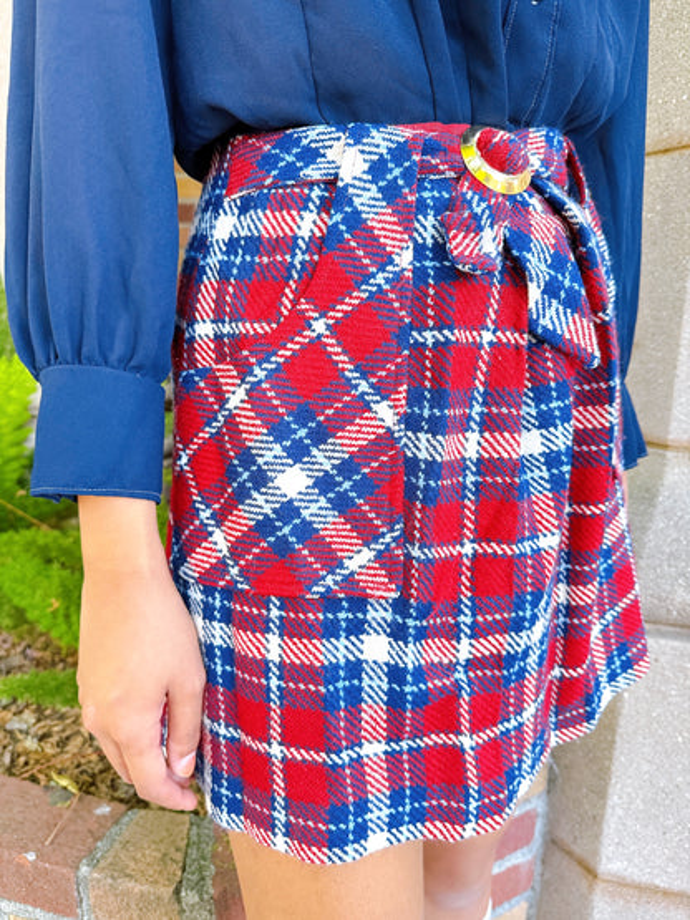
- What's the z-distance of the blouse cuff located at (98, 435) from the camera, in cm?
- 56.4 centimetres
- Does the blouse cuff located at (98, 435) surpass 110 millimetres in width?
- No
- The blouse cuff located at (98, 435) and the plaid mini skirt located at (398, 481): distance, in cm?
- 17.5 centimetres
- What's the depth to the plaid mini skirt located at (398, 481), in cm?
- 58.2 centimetres
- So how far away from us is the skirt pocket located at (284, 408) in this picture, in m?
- 0.575 metres
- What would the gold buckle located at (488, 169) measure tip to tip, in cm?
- 4.8 centimetres
